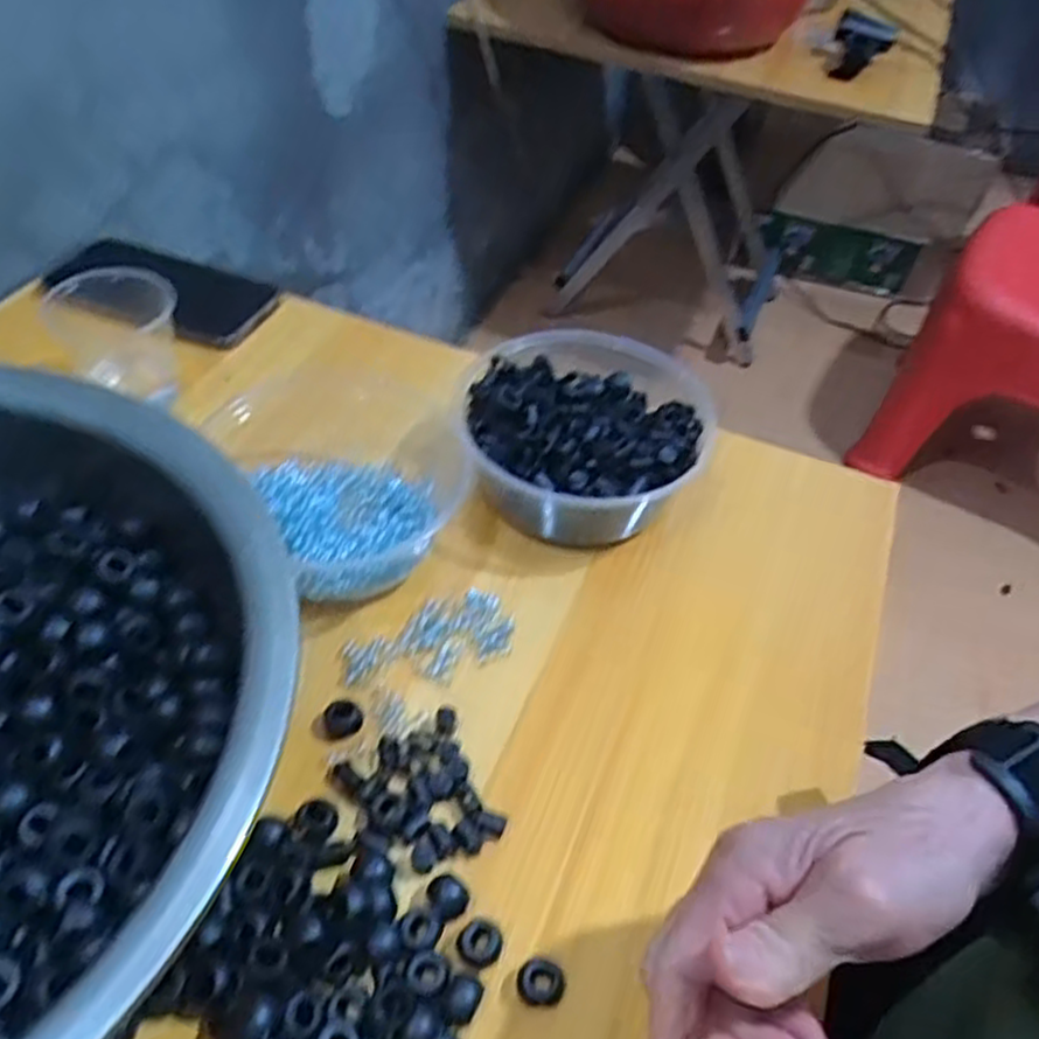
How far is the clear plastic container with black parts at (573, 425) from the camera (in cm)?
48.9
